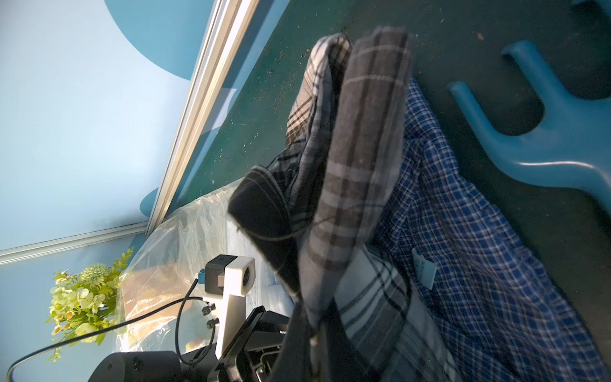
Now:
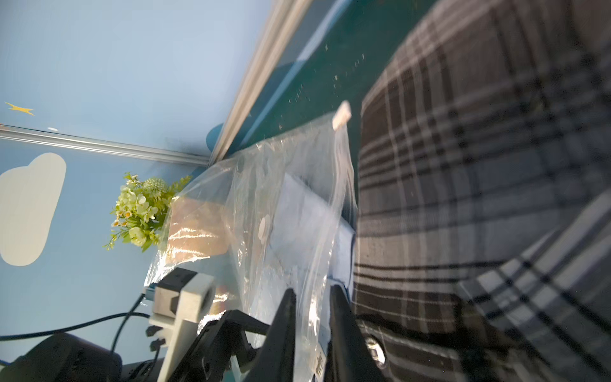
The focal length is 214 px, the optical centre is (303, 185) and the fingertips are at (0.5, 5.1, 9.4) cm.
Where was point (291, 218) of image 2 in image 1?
[240, 250]
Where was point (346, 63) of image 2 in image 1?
[247, 135]
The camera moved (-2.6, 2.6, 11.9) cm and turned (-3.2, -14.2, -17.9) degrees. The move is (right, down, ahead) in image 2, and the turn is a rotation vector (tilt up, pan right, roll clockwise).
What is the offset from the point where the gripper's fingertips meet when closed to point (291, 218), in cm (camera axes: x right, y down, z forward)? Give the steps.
Same point in image 1: (240, 250)
Lens distortion: small, but non-square pixels can throw off triangulation
Depth ≈ 33.2 cm
Right of the camera ≈ -2.0 cm
Down from the camera ≈ 4.8 cm
Offset = (right, down, depth) − fingertips = (-2.0, 4.8, 33.2) − (0.5, 5.1, 9.4) = (-2.5, -0.3, 23.8) cm
Would the fingertips close on that exact spot? no
